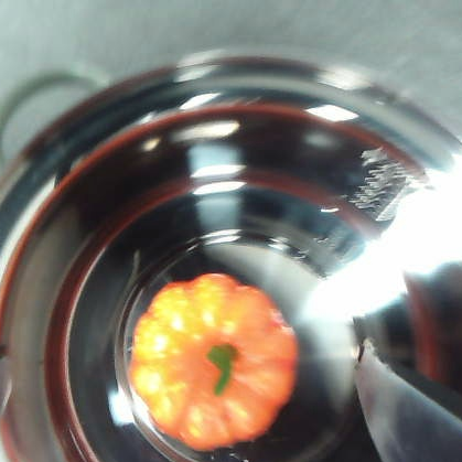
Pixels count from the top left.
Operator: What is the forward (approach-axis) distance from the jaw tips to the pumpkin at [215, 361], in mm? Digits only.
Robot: 58
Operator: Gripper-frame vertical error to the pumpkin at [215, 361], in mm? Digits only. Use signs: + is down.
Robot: 37
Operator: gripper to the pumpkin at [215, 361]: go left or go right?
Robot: right
